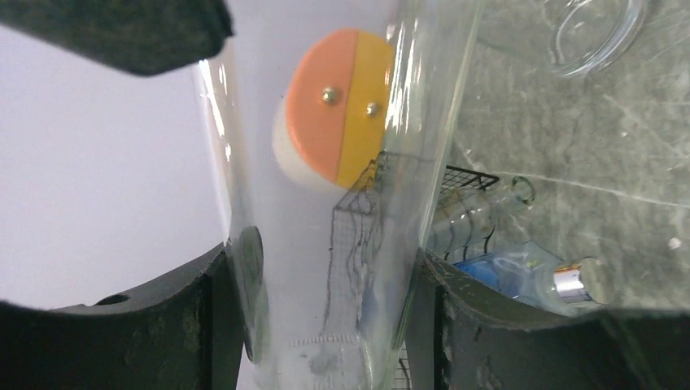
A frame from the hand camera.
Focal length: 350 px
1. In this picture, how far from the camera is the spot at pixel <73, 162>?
0.553 m
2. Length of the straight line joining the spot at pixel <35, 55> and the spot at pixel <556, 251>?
0.791 m
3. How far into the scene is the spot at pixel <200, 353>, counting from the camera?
0.087 m
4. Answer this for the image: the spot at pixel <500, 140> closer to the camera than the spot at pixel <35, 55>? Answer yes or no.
yes
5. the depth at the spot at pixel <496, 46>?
0.472 m
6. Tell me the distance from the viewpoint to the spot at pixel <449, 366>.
0.089 m
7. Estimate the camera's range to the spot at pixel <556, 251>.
0.333 m
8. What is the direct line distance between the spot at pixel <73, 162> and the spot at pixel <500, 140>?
0.636 m
